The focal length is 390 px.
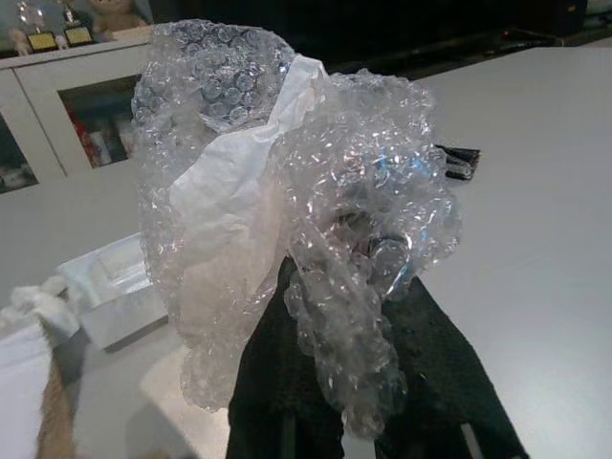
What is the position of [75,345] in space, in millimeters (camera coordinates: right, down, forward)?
(-146, 72, 242)

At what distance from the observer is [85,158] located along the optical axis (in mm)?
990

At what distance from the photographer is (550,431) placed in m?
0.17

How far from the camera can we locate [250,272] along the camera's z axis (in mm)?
117

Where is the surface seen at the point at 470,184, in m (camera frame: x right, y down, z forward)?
(0.156, -0.044, 0.379)

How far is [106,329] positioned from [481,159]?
0.39 metres

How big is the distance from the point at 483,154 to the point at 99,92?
927mm

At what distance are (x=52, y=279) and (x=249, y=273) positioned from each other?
0.24 metres

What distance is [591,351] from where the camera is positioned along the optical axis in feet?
0.67

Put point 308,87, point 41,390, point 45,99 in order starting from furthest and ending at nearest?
point 45,99, point 41,390, point 308,87

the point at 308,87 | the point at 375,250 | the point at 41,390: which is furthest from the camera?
the point at 41,390

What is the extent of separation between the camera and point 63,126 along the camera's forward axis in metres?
0.94

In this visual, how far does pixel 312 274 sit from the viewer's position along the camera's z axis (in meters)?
0.07

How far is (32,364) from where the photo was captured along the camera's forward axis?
0.23 meters

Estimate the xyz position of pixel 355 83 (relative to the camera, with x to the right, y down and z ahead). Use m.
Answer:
(0.012, -0.040, 0.106)

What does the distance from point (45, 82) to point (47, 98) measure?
3.6 centimetres

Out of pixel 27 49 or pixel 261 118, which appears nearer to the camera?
pixel 261 118

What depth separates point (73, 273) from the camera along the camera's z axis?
263 mm

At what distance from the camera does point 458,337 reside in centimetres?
6.4

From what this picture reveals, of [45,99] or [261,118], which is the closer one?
[261,118]

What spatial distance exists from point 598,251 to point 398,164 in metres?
0.27

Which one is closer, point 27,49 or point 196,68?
point 196,68
